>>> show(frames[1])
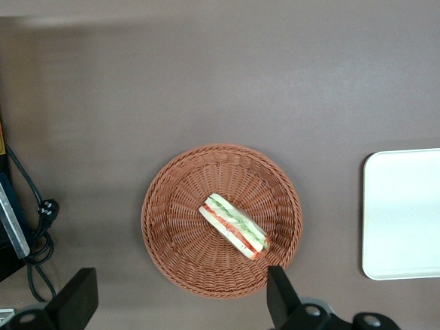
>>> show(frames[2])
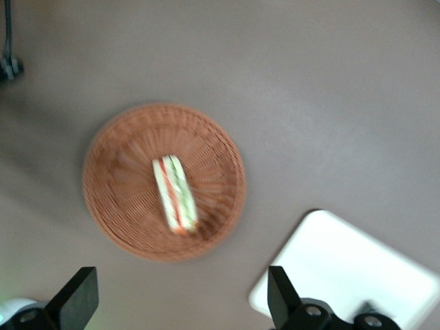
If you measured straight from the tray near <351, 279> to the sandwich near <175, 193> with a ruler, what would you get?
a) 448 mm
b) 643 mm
a) 448 mm

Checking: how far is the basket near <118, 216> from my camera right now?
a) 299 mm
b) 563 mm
b) 563 mm

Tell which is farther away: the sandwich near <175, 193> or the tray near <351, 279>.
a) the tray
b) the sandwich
a) the tray

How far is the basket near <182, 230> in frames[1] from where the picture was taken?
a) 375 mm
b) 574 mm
b) 574 mm

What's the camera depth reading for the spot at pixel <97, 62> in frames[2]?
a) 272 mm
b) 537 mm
b) 537 mm

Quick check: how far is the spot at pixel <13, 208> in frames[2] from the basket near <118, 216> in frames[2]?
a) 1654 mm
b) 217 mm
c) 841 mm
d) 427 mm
b) 217 mm

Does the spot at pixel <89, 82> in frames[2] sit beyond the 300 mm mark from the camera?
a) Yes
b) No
a) Yes

